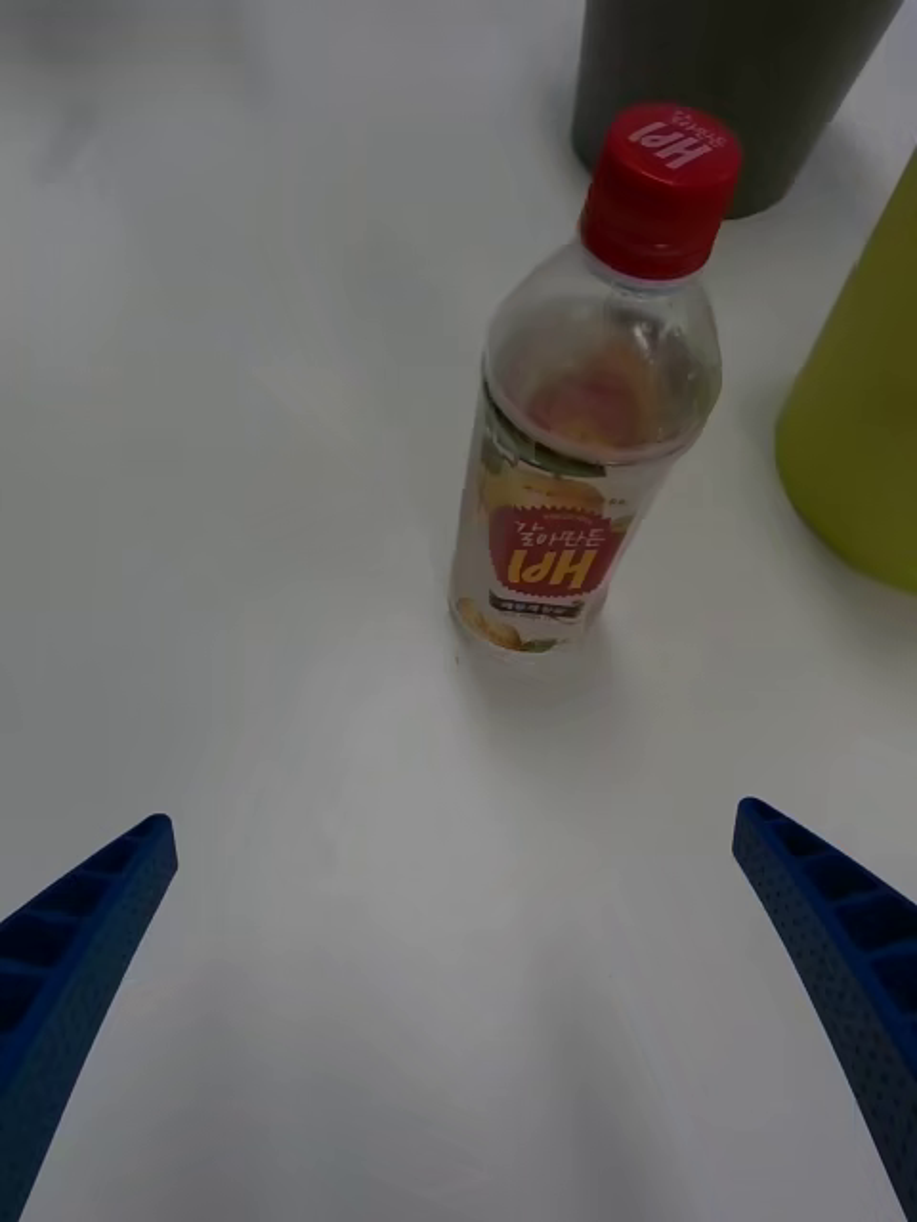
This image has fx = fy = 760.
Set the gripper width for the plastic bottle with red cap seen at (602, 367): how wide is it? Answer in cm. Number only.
6.3
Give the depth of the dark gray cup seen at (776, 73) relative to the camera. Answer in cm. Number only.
39.5
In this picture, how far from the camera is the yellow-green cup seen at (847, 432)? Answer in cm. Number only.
33.0
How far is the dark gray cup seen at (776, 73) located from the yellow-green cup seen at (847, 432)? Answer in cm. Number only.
21.7
